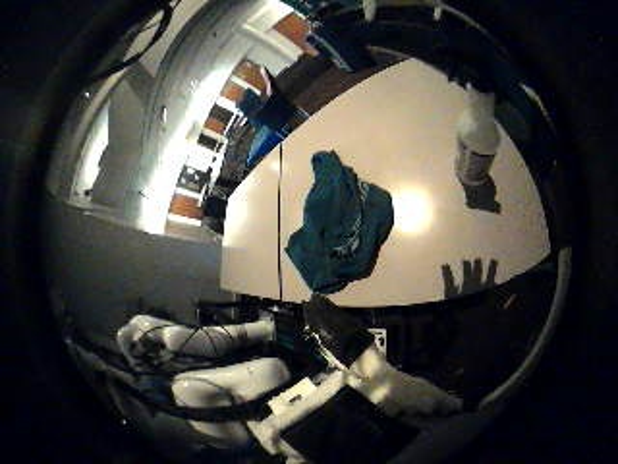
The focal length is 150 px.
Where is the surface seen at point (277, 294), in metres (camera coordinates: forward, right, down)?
(0.527, -0.113, 0.253)

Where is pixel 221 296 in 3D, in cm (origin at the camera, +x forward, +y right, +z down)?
(198.2, -135.3, 107.6)

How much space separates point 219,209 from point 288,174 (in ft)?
8.112

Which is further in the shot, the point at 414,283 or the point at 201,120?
the point at 201,120

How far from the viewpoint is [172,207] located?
3.593 meters

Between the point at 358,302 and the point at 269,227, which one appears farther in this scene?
the point at 269,227

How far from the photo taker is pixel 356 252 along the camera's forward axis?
329mm

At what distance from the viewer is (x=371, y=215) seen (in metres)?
0.322

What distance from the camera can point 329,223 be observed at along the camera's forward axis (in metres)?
0.399

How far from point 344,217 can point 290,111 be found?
183.8 cm

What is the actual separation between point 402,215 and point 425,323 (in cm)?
89.1

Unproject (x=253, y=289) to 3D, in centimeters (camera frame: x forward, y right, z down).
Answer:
(66.4, -25.8, 29.6)

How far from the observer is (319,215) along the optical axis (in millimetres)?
416

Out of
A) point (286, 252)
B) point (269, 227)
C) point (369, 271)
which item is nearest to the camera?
point (369, 271)

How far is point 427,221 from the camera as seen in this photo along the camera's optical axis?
0.250 metres

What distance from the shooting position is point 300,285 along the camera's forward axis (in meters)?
0.460

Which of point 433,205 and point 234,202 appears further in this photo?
point 234,202

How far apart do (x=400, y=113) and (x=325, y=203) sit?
379 millimetres

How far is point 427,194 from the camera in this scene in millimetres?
256

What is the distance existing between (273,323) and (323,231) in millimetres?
501

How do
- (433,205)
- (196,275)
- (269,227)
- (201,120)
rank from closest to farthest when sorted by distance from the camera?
1. (433,205)
2. (269,227)
3. (196,275)
4. (201,120)

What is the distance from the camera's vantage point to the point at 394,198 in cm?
31.1

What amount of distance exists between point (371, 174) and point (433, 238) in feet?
0.742
